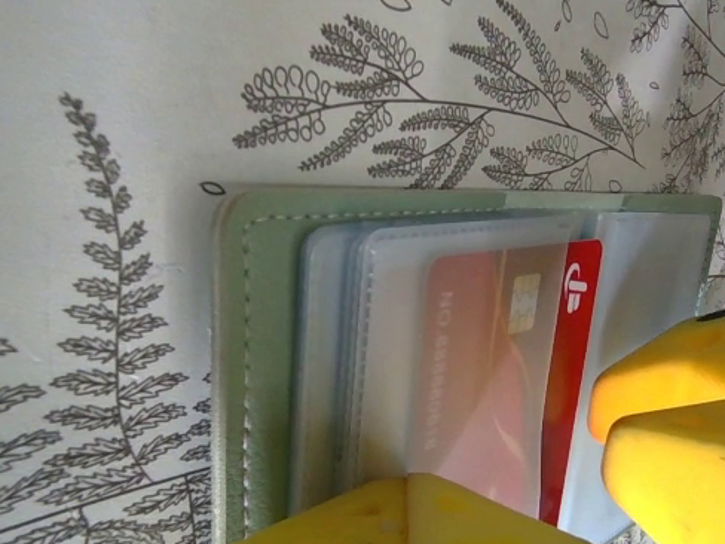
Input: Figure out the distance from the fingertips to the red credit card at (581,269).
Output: ~60 mm
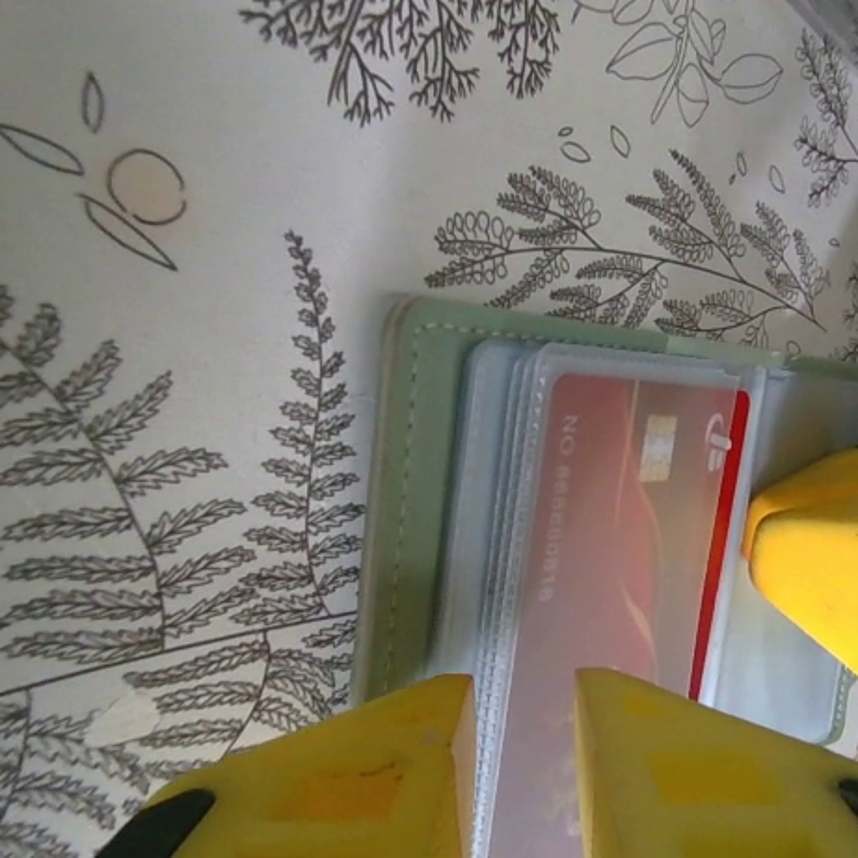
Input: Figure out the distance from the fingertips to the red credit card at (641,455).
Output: ~44 mm
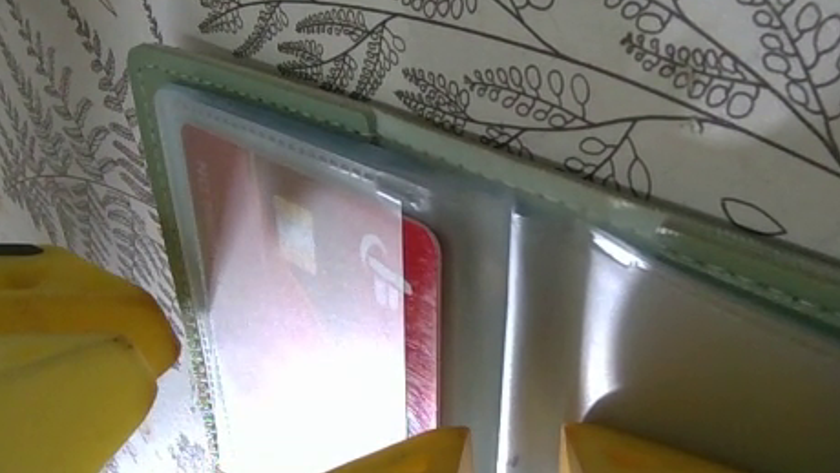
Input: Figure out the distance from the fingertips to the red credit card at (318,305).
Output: ~38 mm
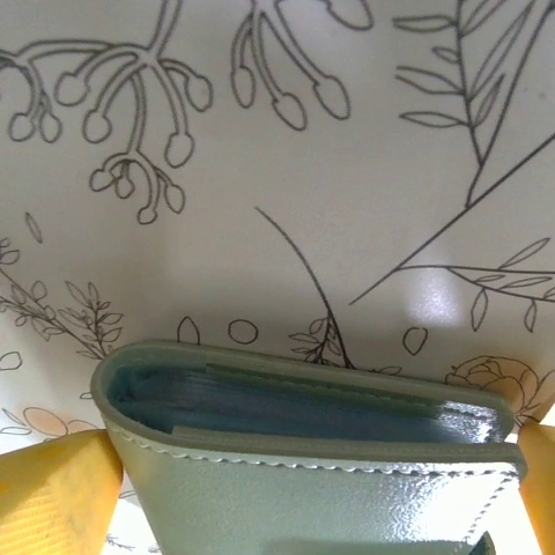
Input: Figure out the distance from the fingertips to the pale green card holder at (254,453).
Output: ~26 mm
